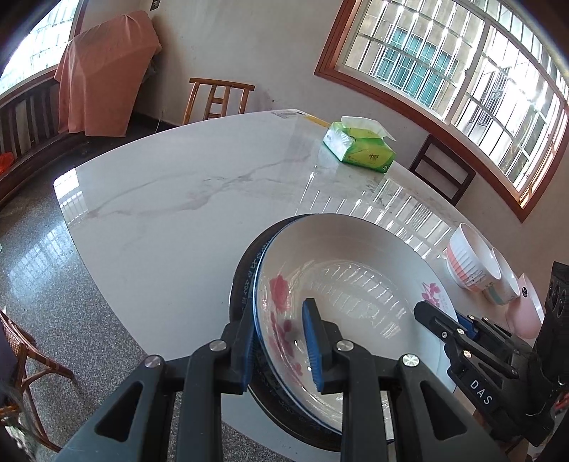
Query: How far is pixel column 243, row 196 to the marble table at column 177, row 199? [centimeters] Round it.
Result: 7 centimeters
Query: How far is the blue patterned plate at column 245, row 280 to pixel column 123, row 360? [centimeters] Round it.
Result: 83 centimeters
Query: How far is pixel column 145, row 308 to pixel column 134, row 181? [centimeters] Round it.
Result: 16 centimeters
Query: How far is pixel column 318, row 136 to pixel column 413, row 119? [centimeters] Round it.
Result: 78 centimeters
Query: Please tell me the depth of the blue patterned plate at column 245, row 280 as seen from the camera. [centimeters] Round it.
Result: 13 centimeters
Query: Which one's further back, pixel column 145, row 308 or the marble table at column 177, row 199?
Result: The marble table at column 177, row 199
